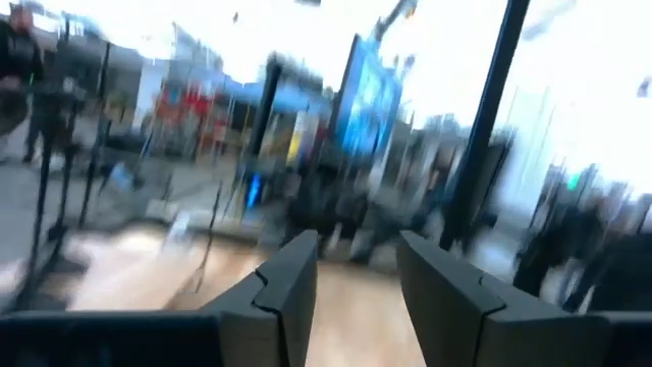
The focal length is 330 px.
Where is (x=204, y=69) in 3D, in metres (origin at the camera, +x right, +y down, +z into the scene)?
(-1.116, -1.050, 2.939)

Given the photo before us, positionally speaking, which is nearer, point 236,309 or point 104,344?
point 104,344

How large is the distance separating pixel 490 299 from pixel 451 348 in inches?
0.64

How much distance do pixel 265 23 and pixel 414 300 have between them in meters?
3.167

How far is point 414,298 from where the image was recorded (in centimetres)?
9.0

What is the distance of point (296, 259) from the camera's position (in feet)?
0.268

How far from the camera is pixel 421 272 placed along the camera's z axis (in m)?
0.085

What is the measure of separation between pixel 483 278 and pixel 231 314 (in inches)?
2.21

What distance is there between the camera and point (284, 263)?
0.080 m

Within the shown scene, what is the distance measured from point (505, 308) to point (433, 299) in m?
0.022

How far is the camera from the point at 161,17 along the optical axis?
287.7 cm

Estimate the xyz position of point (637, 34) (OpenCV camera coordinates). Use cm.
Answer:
(208.0, -103.1, 220.7)

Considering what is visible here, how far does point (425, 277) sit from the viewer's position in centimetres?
8.3

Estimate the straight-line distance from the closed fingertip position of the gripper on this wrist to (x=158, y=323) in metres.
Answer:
0.080

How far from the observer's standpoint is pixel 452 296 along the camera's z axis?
0.069 m

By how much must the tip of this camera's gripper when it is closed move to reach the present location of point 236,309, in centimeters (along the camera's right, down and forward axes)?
(-2.6, 0.3, -5.2)

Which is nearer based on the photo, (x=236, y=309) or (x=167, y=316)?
(x=167, y=316)

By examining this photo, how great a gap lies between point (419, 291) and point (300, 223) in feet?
2.146

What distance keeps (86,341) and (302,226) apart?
70.6 cm

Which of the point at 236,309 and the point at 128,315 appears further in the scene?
the point at 236,309

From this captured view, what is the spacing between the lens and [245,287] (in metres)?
0.067

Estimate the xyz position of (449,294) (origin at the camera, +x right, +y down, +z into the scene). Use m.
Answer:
(0.026, 0.023, 0.070)

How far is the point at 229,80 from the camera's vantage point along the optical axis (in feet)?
9.647
